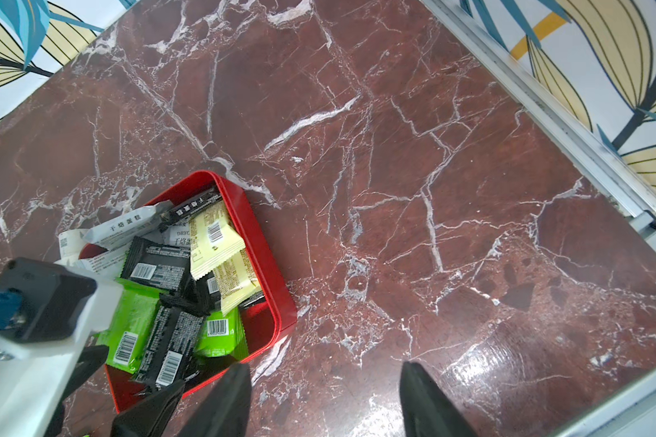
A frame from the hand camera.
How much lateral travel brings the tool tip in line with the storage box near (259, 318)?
7.4 cm to the left
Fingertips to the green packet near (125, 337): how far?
28.0 cm
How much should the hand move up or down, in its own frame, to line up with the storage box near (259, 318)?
15.1 cm down
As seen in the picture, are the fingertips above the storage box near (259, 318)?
no
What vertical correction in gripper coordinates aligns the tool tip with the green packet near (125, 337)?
14.0 cm down
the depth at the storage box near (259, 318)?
31.9 cm
